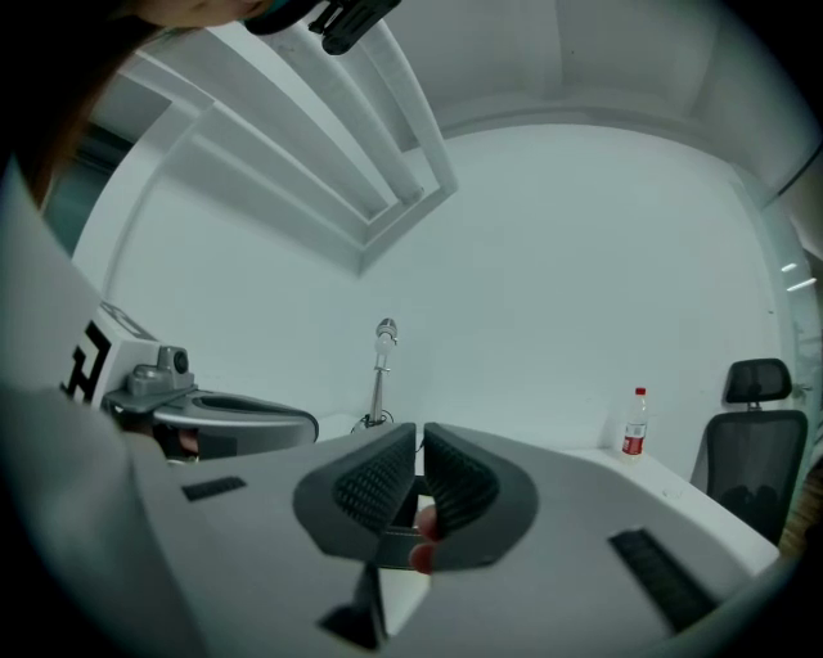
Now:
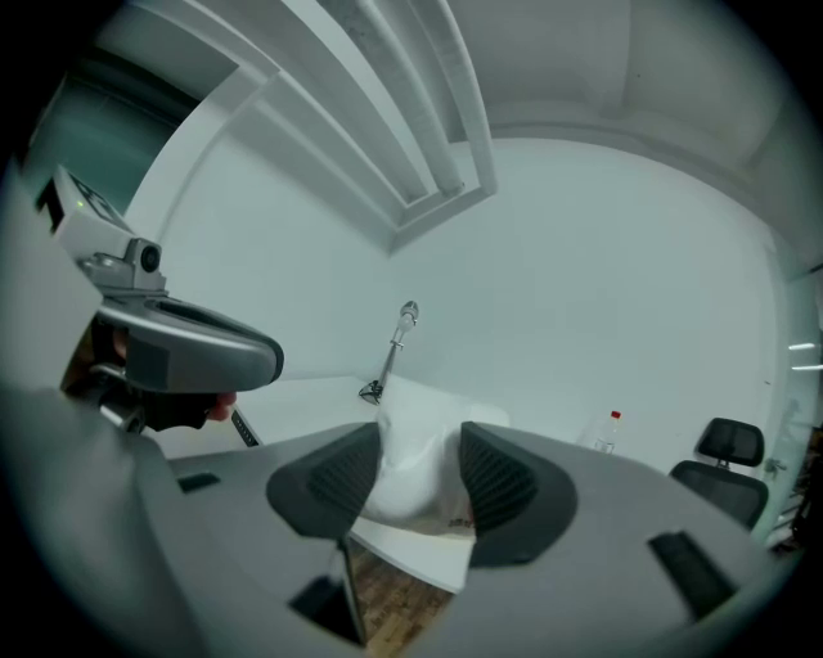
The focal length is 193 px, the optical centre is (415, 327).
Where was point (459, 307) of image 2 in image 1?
[443, 315]
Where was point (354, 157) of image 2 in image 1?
[304, 179]
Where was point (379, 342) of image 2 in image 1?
[365, 371]
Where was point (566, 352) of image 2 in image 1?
[569, 338]
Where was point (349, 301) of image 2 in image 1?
[322, 332]
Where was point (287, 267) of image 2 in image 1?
[246, 306]
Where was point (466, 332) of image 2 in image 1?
[456, 341]
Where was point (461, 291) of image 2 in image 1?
[441, 297]
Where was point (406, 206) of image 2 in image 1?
[368, 222]
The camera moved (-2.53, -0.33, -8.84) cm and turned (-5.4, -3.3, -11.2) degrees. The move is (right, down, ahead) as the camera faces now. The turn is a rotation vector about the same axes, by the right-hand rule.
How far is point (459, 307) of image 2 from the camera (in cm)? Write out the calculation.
In image 1: (443, 315)
Lens distortion: small
Without the rotation = (443, 315) rotated by (5.4, 3.3, 11.2) degrees = (458, 303)
Disparity in y = 303 - 307 = -4 px, too small to triangulate
Depth ≈ 83.6 cm
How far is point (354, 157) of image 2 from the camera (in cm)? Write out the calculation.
In image 1: (304, 179)
Lens distortion: too large to triangulate
Depth ≈ 71.9 cm
